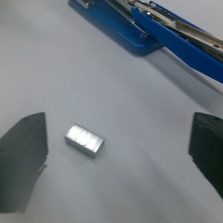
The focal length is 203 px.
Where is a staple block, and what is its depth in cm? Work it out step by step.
Position in the image: (84, 139)
Opposite edges: (68, 131), (99, 148)
Size in the image = √((99 − 68)² + (148 − 131)²) = 35 px
Real size ≈ 2.5 cm
Depth = focal length × real size ÷ size in the image = 203 × 2.5 ÷ 35 = 14.5 cm
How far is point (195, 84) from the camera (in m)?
0.173
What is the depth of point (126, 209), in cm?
11.6
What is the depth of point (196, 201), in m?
0.119
